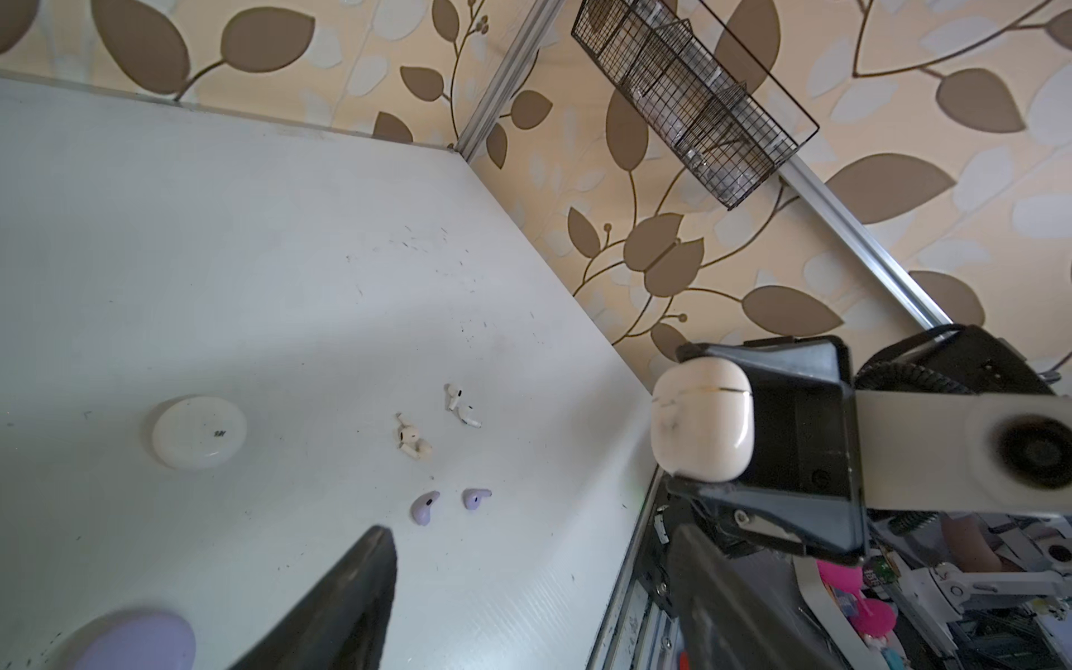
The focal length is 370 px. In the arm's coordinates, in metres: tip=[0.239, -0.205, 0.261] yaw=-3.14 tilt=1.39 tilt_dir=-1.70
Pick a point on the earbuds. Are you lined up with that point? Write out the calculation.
Earbuds: pixel (478, 498)
Where the gripper would land, going straight down: below the picture
Offset right in the picture ≈ 0.104 m
Offset up in the picture ≈ 0.144 m
Picture right, in the arm's axes = (cos(yaw), sin(yaw)) = (cos(-3.14), sin(-3.14)) = (-1.000, -0.002)
Picture up, in the arm's axes = (-sin(yaw), cos(yaw)) = (0.002, -1.000)
Move = offset right × picture right + offset up × picture up = 0.104 × (-1.000, -0.002) + 0.144 × (0.002, -1.000) = (-0.104, -0.144) m
Goal = tip + move = (0.239, -0.205) + (-0.104, -0.144) = (0.135, -0.349) m
Length of the move = √((-0.104)² + (-0.144)²) = 0.178 m
Lined up (within 0.02 m)? 0.178 ≥ 0.02, so no
